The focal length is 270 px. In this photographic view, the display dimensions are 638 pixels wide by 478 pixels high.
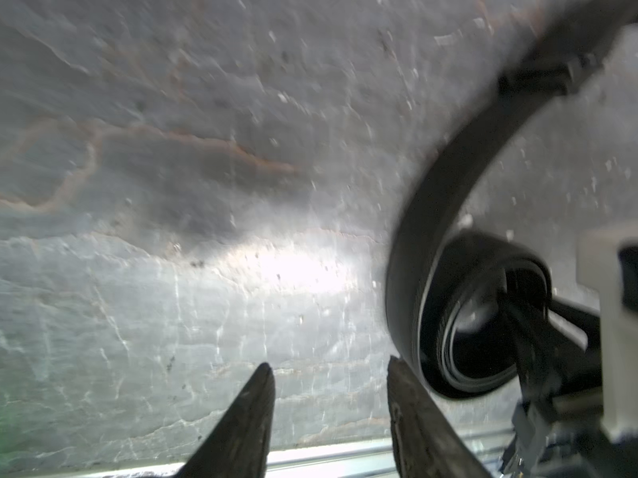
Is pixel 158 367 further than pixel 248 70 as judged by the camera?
Yes

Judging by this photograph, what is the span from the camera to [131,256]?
4.94 inches

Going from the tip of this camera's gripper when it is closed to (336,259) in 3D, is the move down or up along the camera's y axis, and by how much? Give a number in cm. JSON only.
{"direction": "up", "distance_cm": 3.6}

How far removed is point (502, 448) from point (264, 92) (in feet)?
1.487

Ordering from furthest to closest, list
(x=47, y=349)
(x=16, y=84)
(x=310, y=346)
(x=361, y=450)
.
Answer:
(x=361, y=450), (x=310, y=346), (x=47, y=349), (x=16, y=84)

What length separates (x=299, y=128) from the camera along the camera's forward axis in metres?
0.126

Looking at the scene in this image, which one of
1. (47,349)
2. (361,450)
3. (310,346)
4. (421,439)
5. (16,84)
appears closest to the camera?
(421,439)

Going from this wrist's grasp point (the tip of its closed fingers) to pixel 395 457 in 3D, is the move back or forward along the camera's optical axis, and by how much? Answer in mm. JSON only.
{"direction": "back", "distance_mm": 18}

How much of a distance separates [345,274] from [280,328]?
4.9cm

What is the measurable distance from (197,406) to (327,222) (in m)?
0.129

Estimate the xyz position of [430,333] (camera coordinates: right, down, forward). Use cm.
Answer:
(7.2, 5.7, 17.2)

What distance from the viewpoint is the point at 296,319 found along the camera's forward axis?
16.5 centimetres

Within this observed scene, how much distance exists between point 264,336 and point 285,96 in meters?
0.123

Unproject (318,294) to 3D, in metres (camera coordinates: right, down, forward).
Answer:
(0.000, 0.031, 0.163)

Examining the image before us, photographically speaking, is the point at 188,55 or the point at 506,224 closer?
the point at 188,55

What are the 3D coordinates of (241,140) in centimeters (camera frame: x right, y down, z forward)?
(-3.5, -4.2, 12.1)

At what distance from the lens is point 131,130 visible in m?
0.108

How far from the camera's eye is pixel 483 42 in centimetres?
13.8

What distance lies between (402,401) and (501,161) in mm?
164

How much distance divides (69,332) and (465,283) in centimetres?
20.8

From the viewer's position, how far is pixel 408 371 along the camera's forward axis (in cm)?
8.1

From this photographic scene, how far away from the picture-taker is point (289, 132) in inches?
4.94

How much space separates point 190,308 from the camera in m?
0.142

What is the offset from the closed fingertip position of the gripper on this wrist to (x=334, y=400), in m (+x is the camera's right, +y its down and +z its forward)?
(0.007, 0.064, 0.104)

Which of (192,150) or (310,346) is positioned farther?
(310,346)

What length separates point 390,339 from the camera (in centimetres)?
19.7

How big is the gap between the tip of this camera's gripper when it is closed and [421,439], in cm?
3.9
